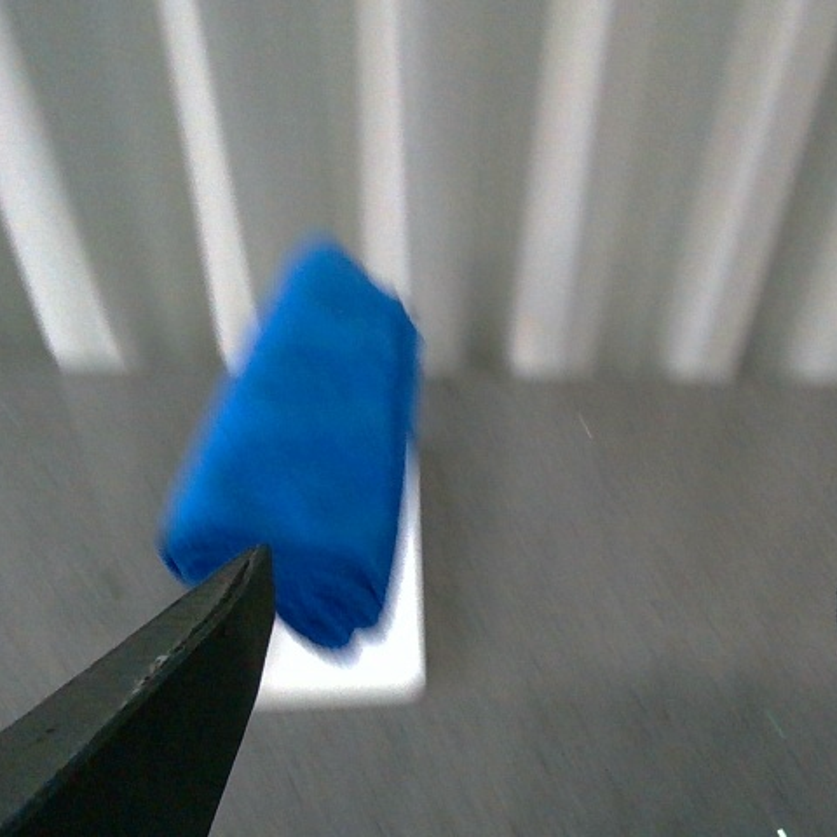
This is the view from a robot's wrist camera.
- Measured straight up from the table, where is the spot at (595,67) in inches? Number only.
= 10.8
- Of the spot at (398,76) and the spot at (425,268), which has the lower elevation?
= spot at (425,268)
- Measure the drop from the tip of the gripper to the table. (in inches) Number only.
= 10.6
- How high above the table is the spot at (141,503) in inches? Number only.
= 0.0
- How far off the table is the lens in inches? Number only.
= 13.5
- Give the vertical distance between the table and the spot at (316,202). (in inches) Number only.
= 5.7
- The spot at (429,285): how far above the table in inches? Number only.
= 3.1
